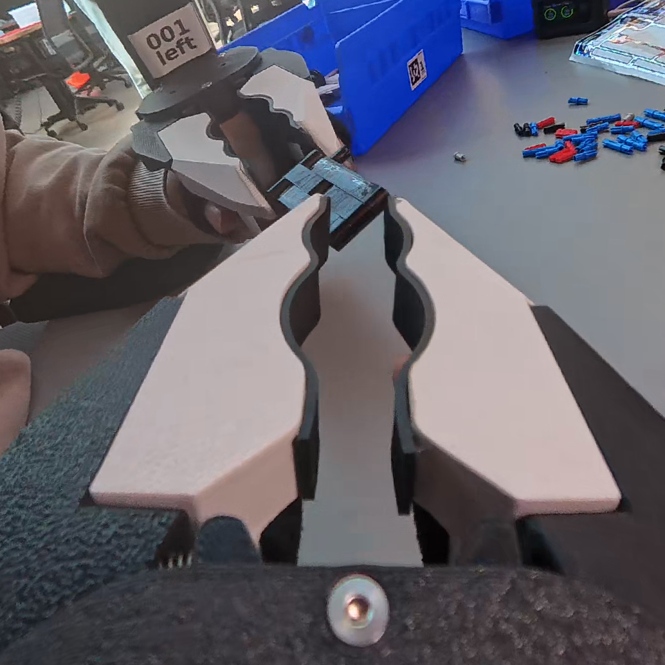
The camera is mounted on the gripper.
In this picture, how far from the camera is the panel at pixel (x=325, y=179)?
0.170m
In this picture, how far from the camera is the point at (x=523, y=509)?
0.066m
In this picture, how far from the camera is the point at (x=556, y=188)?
0.322m
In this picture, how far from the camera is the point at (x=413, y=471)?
0.078m
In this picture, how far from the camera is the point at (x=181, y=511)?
0.068m
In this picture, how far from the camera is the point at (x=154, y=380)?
0.083m
